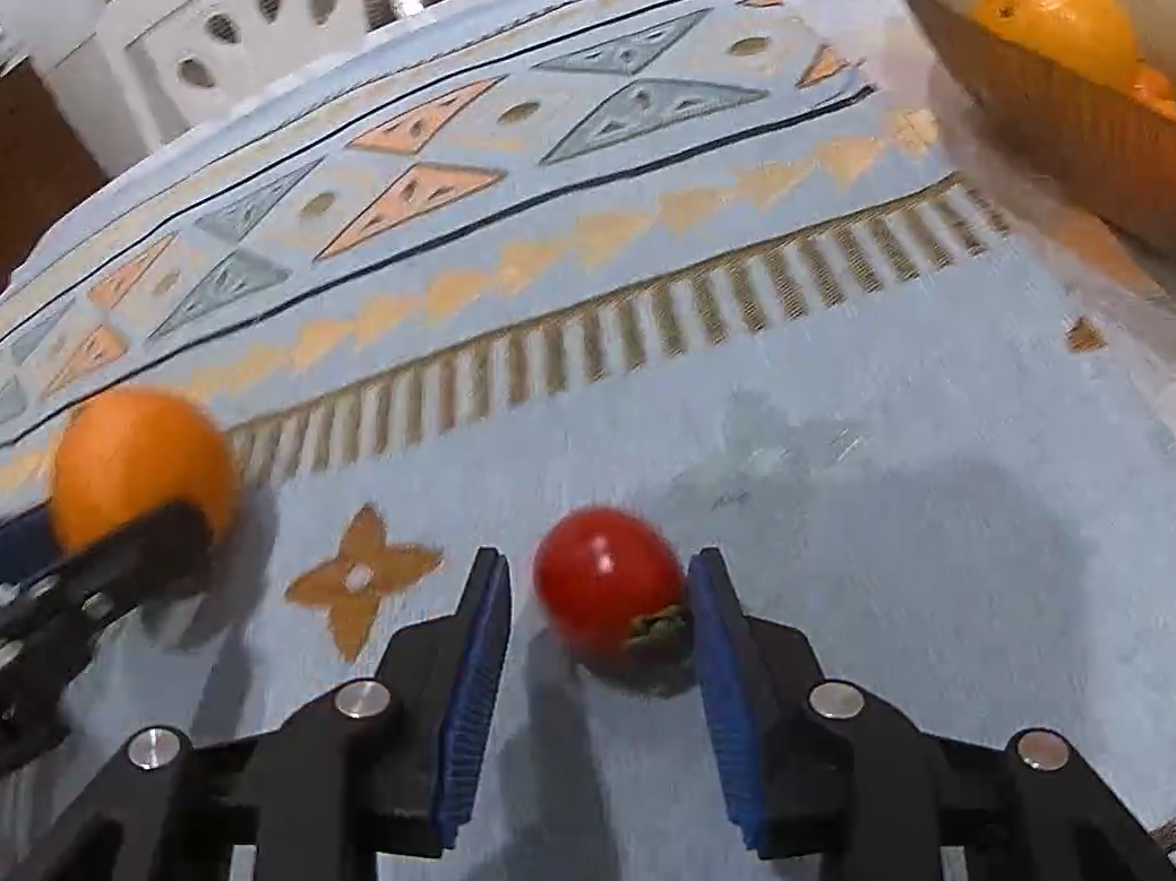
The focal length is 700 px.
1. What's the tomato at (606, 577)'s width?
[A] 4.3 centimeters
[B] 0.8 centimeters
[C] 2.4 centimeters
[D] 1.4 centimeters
[C] 2.4 centimeters
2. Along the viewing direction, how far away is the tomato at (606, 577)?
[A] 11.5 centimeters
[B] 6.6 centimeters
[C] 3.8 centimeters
[A] 11.5 centimeters
